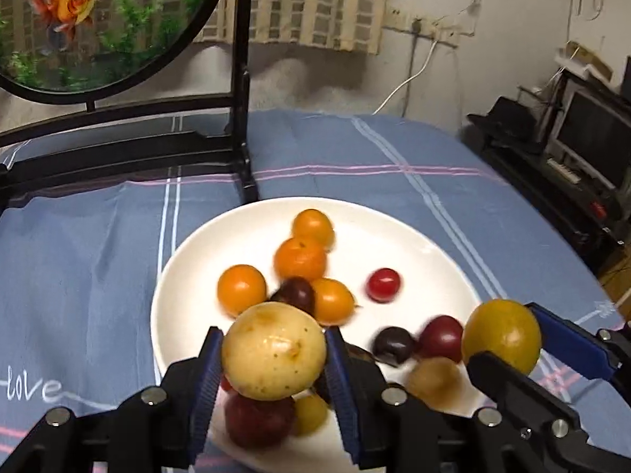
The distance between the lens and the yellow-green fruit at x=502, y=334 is 0.103 metres.
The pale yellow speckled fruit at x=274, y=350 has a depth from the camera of 0.099 metres.
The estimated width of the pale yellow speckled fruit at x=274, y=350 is 0.035 metres.
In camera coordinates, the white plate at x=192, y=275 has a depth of 0.250 metres.
